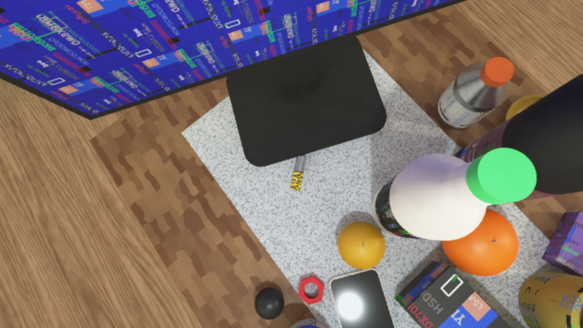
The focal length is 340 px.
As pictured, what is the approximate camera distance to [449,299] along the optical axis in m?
0.39

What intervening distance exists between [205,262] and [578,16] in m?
1.51

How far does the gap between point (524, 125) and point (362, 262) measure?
0.23 meters

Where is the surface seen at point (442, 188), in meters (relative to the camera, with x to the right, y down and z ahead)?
(0.109, 0.018, 0.247)

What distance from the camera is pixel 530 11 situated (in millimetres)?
1237

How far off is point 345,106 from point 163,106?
0.29 metres

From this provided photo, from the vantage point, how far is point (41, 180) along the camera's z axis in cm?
132.4

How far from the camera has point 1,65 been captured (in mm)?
275

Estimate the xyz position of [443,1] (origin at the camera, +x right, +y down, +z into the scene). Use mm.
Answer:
(164, -175, 365)

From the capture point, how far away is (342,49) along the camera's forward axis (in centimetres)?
52.7

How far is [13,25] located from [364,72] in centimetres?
41.6

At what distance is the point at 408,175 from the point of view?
11.64 inches

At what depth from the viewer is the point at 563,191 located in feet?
0.98

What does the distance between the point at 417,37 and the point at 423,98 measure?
0.10 metres

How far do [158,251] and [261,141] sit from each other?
0.22 metres

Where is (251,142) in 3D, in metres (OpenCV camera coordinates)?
(-0.061, -0.033, 0.514)

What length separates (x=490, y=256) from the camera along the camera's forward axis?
388 millimetres

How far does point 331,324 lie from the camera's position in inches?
18.20
